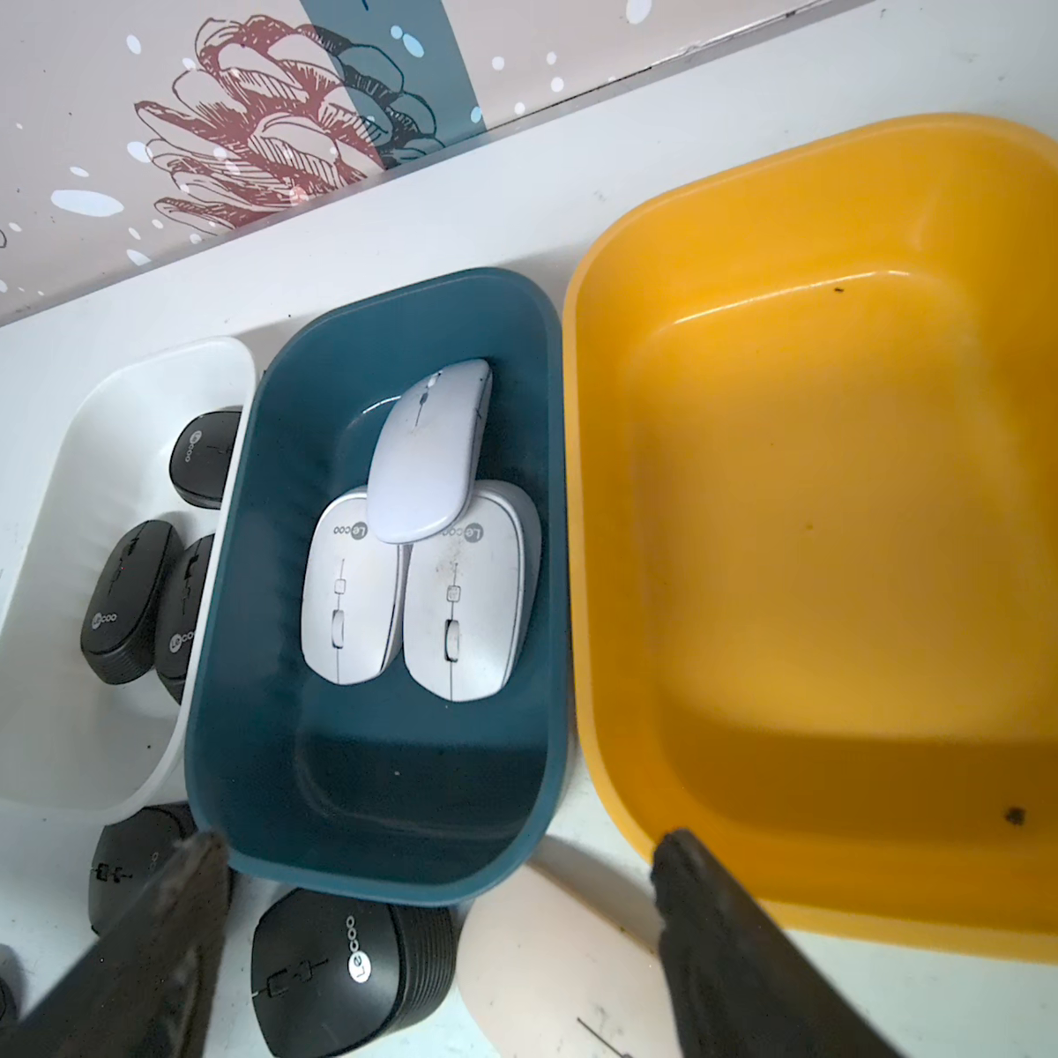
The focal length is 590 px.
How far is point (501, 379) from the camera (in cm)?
32.5
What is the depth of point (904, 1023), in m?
0.183
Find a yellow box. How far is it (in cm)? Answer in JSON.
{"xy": [881, 549], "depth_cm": 22.7}
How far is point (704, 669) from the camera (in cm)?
23.8
